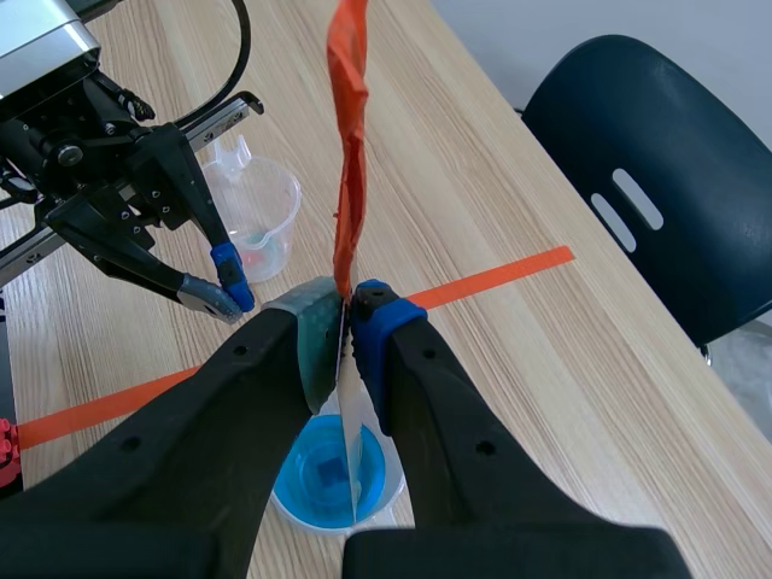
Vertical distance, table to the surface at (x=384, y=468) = 2 centimeters
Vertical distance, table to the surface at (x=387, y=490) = 2 centimeters
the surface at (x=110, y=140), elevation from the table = 21 centimeters
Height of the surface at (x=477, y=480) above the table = 34 centimeters
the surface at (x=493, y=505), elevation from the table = 34 centimeters
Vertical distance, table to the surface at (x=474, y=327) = 0 centimeters
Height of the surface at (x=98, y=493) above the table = 33 centimeters
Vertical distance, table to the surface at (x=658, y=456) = 0 centimeters
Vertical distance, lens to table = 40 centimeters
